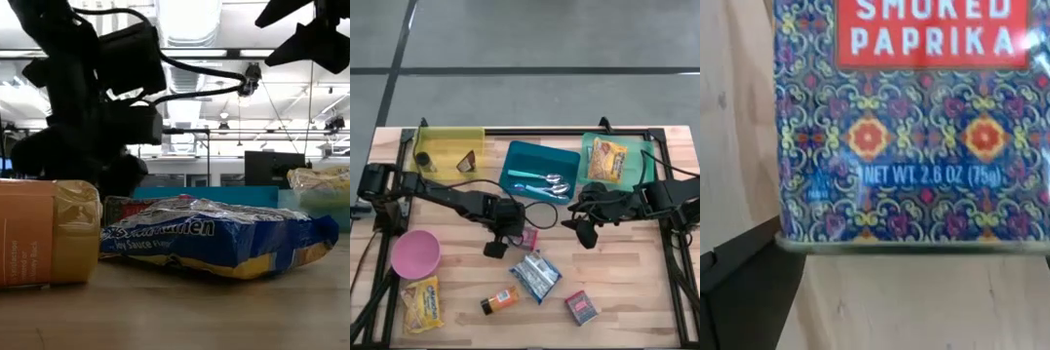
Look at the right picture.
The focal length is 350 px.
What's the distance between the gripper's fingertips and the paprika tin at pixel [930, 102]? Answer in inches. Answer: It's 2.1 in.
